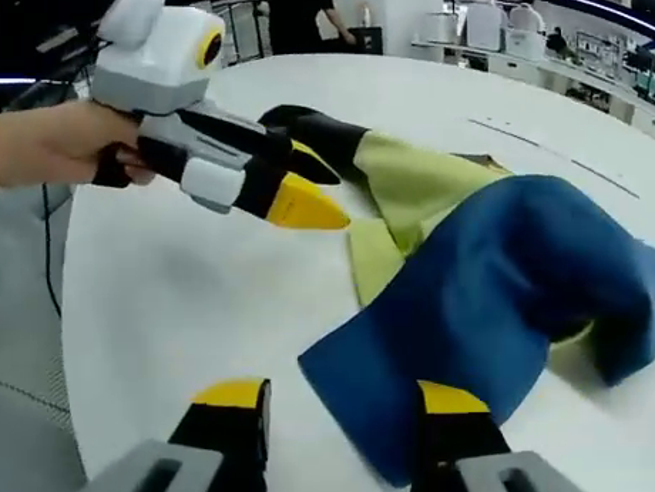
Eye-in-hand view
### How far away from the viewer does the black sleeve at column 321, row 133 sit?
About 30.3 cm.

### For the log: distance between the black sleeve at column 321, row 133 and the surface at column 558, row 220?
Estimated: 24.6 cm.

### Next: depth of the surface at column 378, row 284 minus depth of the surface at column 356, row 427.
It's 5.8 cm deeper.

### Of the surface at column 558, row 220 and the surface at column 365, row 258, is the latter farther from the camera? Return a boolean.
True

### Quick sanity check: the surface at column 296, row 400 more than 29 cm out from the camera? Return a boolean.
False

